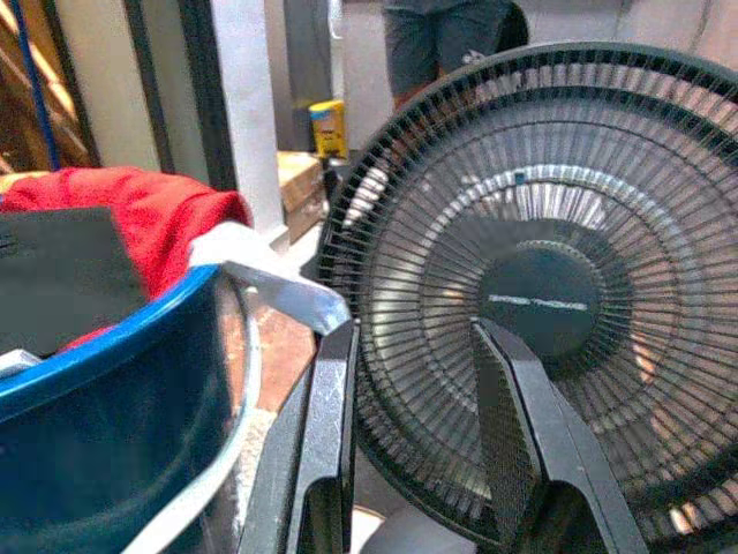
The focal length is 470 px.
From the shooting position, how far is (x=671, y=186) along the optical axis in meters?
0.284

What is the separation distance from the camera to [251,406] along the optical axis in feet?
1.108

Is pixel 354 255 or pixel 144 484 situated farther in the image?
pixel 354 255

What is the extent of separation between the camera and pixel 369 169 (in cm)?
33.4

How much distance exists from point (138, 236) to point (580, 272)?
31.4 centimetres

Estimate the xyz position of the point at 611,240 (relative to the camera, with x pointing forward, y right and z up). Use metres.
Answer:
(0.294, 0.155, 0.019)

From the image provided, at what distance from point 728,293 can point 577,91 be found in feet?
0.505

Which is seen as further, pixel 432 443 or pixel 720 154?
pixel 432 443

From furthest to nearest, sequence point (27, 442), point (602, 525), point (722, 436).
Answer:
1. point (722, 436)
2. point (27, 442)
3. point (602, 525)

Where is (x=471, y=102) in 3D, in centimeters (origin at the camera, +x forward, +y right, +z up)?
(31.8, 7.1, 11.5)

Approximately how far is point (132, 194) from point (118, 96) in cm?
74.4

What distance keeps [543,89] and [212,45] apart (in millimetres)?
907

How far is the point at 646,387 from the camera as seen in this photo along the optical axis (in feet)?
0.973

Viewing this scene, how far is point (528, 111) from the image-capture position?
308 mm

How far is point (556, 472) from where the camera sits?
6.7 centimetres

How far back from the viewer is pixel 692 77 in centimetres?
27.2

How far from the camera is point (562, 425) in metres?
0.075

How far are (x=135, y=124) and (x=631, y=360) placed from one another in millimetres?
1009

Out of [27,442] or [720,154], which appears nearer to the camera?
[27,442]

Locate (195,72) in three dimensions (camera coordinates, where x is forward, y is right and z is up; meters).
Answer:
(1.000, -0.369, 0.427)

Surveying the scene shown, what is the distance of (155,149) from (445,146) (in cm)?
83.0

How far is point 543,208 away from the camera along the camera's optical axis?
304mm

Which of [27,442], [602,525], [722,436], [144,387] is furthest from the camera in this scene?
[722,436]
